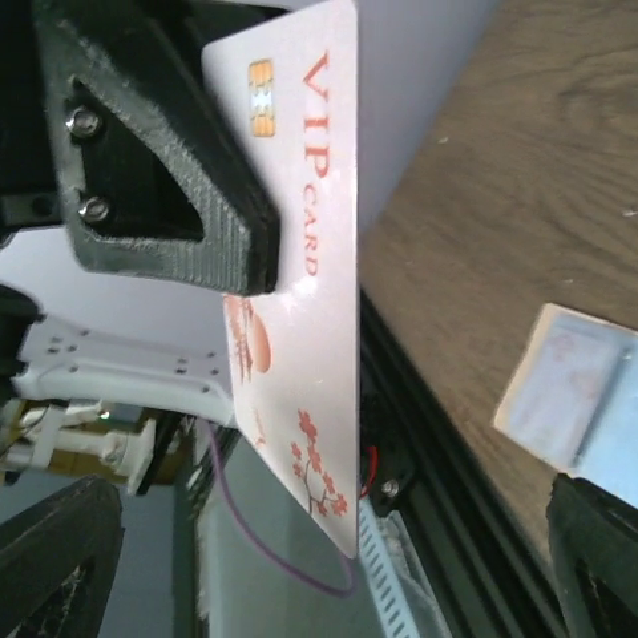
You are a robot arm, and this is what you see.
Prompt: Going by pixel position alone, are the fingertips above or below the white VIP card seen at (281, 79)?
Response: Below

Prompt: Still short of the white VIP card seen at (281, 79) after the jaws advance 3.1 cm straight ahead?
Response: No

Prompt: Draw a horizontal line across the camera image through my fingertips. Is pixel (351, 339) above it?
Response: Yes

